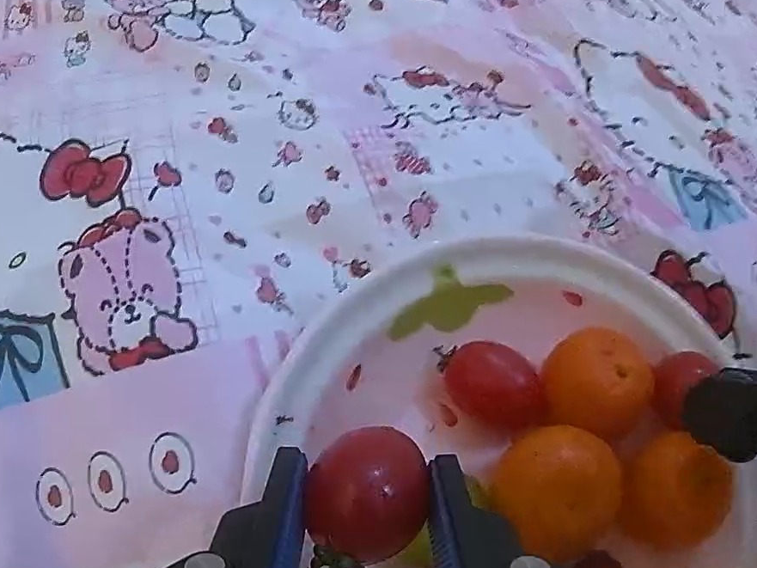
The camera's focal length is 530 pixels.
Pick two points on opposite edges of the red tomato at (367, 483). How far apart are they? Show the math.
True span ≈ 3.1 cm
Edges: (367, 426), (367, 564)
Apparent span = 564 − 426 = 138 px
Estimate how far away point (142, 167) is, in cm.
19.2
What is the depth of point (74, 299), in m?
0.16
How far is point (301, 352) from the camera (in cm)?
16.4
